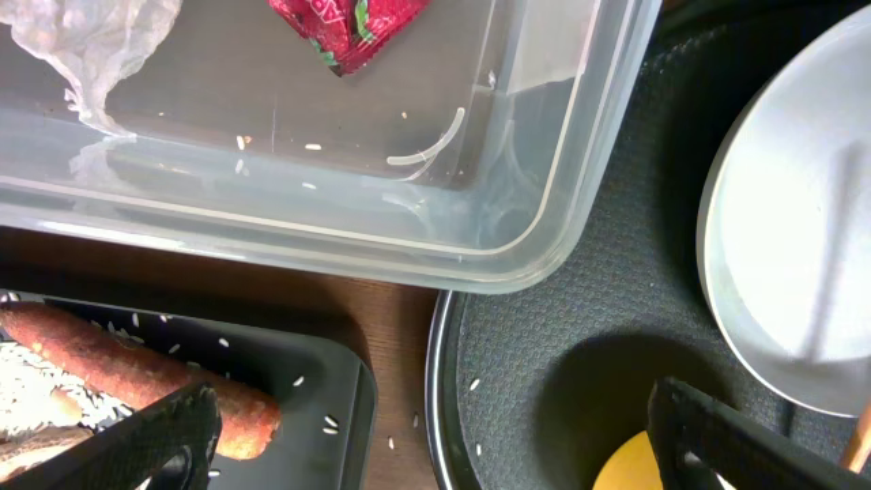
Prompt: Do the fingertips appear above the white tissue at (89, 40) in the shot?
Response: No.

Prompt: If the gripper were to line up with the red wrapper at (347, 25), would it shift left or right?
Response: Confirmed: left.

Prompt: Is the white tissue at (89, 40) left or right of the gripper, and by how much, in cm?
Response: Estimate: 12.5 centimetres left.

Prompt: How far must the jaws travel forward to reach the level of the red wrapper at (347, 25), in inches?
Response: 4.5 inches.

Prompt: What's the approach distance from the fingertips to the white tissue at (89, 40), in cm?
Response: Something like 10.3 centimetres.

